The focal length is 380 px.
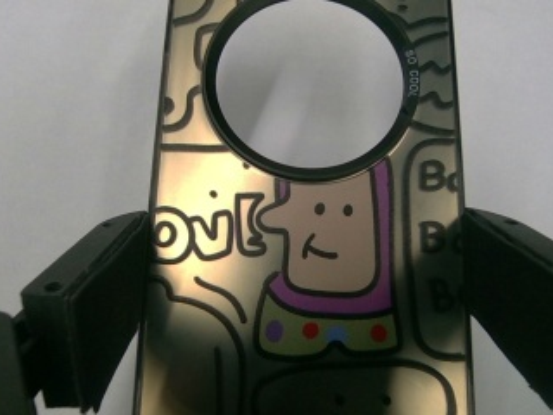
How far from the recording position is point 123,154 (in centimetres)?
13.2

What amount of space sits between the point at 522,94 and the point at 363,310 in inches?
4.64

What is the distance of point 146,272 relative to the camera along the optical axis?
8.4cm

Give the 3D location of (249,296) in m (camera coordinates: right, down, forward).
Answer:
(-0.006, 0.020, 0.083)

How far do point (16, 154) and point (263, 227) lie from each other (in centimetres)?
10.4

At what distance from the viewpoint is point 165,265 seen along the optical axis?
0.08m

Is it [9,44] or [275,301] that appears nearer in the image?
[275,301]

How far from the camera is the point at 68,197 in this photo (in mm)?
128

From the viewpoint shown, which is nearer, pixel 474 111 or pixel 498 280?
pixel 498 280

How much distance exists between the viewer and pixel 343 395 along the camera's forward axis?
7.9cm

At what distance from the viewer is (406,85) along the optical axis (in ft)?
0.30

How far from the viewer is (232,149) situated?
8.8 centimetres

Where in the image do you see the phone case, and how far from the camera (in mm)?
(305, 260), 84 mm

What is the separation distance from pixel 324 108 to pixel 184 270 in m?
0.09

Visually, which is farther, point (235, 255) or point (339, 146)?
point (339, 146)

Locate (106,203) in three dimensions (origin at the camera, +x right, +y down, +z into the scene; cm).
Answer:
(-5.9, -0.1, 12.8)

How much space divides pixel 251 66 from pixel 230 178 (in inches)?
2.90

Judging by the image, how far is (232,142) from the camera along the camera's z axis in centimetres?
8.9
